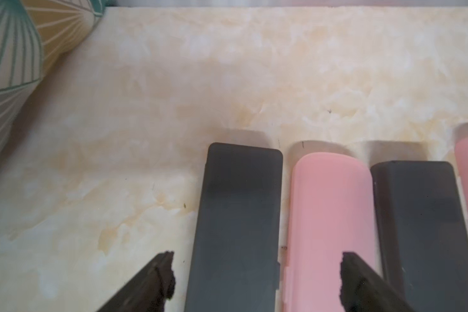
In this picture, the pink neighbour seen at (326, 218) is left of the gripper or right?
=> Right, that's it.
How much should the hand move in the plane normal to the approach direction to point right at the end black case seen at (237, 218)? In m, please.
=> Shift 0.014m left and 0.045m down.
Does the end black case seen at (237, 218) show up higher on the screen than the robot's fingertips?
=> Yes.
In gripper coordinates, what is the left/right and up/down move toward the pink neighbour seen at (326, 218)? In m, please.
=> You'd move 0.063m right and 0.053m down.
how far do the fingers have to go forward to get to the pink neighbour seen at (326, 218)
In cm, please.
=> 7.9cm ahead.
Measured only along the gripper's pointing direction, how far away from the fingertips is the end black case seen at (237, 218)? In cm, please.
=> About 7.0cm.
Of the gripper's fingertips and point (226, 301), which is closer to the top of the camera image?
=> The gripper's fingertips are nearer the top of the camera image than point (226, 301).
